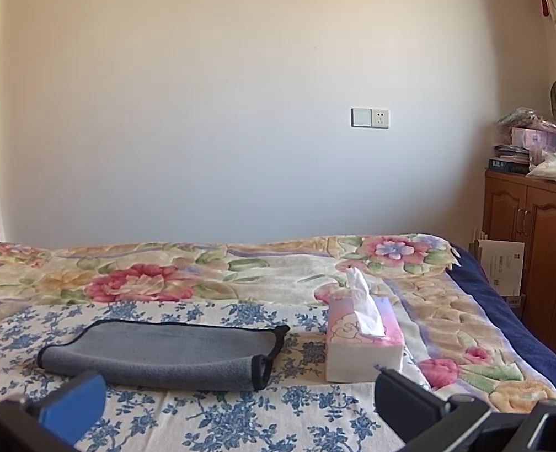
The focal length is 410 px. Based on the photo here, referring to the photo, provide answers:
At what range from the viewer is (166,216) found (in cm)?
183.1

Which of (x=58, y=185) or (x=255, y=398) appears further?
(x=58, y=185)

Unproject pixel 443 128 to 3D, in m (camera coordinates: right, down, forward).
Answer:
(0.756, -0.458, 1.727)

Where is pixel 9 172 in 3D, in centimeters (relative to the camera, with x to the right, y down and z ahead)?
(-137.8, -32.2, 179.0)

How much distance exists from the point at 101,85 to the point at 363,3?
1.251m

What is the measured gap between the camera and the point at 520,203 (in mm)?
1432

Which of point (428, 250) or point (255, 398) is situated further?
point (428, 250)

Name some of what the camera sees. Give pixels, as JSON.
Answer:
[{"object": "towel", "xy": [174, 356]}]

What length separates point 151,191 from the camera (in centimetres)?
180.9

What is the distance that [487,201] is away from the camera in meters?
1.751

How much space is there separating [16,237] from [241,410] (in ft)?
6.580

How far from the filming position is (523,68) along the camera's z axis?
1644mm

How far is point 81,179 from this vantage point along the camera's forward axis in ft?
5.905

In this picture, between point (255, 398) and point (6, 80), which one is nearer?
point (255, 398)

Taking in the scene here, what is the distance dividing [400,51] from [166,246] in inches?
52.63

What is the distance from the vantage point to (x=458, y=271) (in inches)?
35.90

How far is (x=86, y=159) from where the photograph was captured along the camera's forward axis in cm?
178.1

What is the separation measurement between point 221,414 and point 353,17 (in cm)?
174.7
